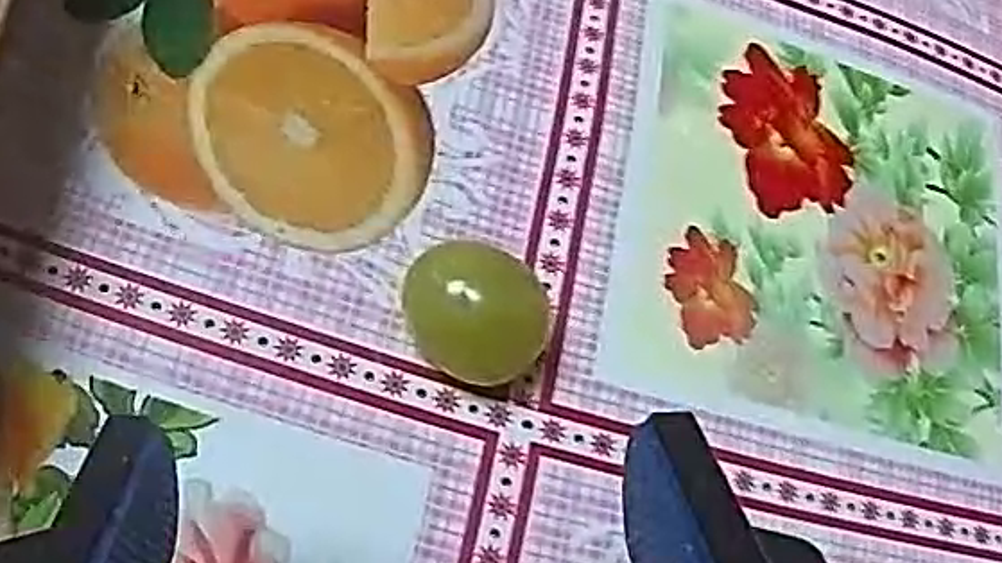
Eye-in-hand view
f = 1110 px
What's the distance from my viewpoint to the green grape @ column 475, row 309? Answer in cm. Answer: 17.6 centimeters
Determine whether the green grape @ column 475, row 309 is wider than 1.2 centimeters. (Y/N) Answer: Y
